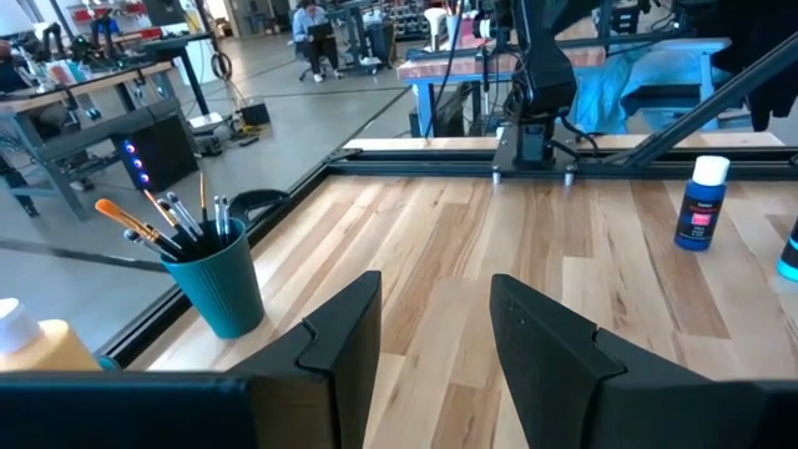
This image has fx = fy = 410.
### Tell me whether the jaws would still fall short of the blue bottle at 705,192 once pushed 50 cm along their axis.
Nope

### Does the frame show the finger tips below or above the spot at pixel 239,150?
Below

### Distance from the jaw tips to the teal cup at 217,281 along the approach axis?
24 cm

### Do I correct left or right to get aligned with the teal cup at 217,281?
Left

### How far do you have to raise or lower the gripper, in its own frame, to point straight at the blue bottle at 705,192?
Down by 5 cm

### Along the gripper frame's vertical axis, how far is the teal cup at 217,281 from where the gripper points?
Down by 12 cm

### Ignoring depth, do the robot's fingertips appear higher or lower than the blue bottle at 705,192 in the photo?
Lower

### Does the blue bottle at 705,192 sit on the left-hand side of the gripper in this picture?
Nope

